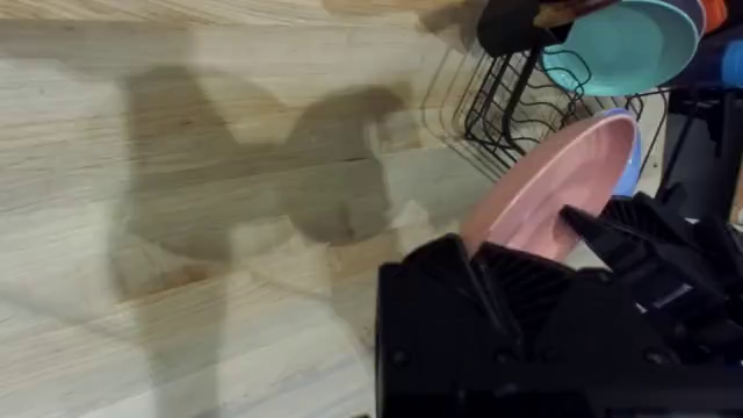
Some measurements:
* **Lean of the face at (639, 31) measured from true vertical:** 15 degrees
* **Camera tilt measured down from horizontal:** 55 degrees
